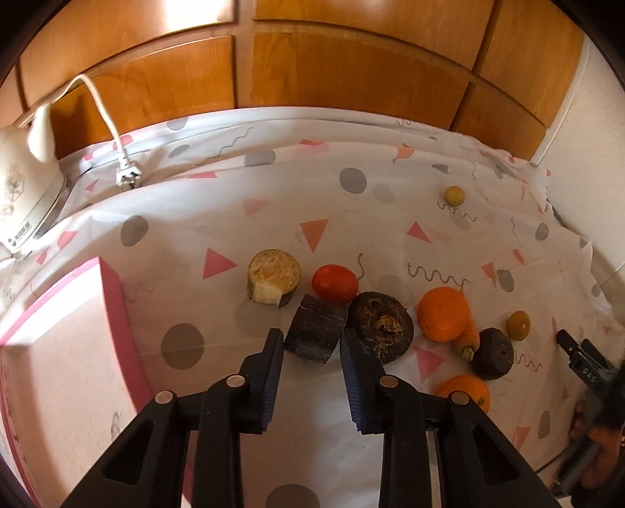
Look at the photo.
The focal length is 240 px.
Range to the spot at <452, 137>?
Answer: 13.3 inches
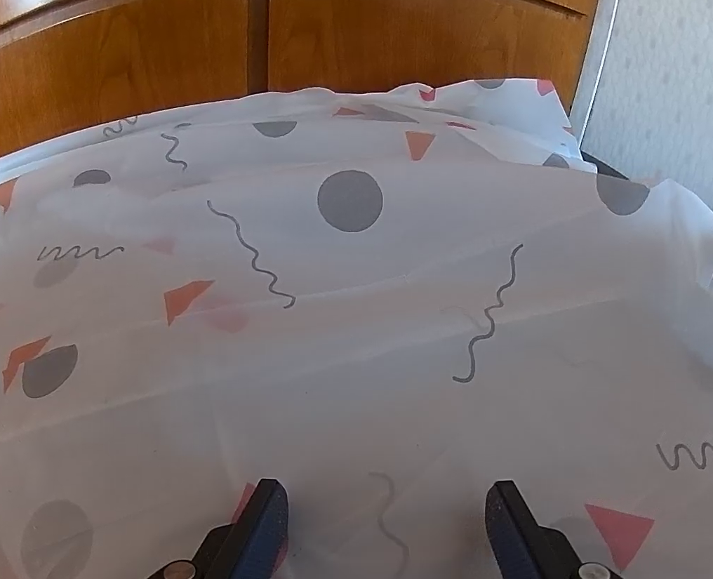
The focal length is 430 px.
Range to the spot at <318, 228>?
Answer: 8.2 inches
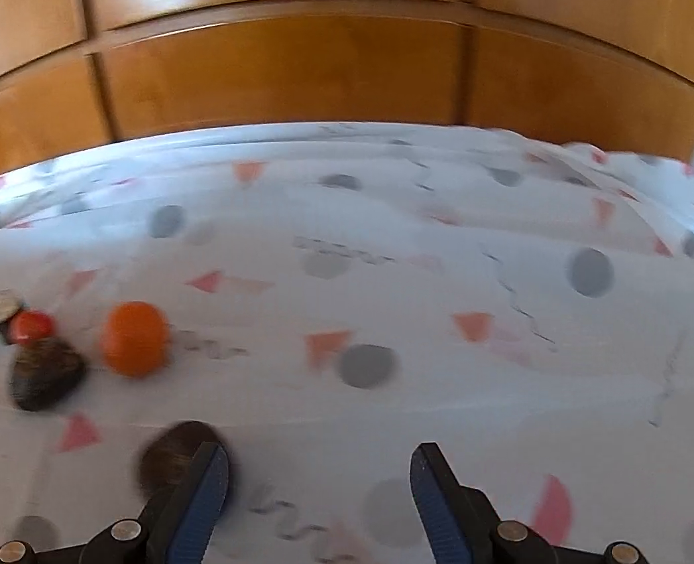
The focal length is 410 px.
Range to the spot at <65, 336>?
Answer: 8.3 inches
